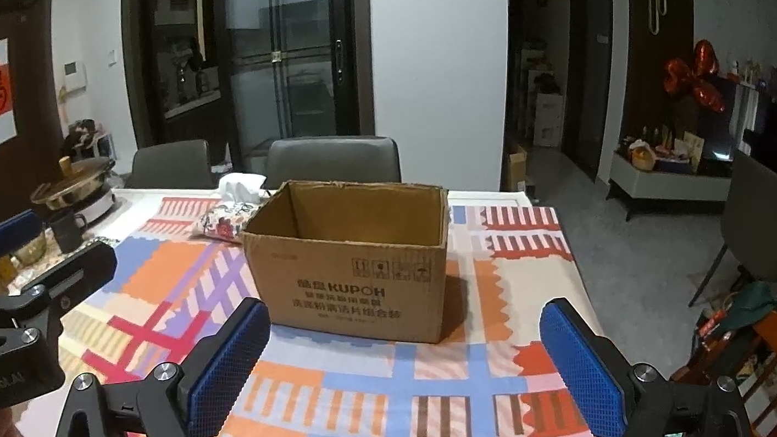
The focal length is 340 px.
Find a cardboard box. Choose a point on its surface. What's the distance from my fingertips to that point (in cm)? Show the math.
Where the fingertips would meet: pixel (408, 293), depth ~ 12.9 cm
Cardboard box: pixel (346, 259), depth ~ 34.6 cm
Forward = object depth - fingertip depth = 34.6 - 12.9 = 21.7 cm
Right of the fingertips ~ -6.2 cm
Down from the fingertips ~ 2.5 cm
Distance = sqrt(forward**2 + right**2 + down**2) = sqrt(21.7**2 + (-6.2)**2 + 2.5**2) = 22.7 cm
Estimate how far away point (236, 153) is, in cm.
176.4
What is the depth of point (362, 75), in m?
1.446
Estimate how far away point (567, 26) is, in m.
2.906
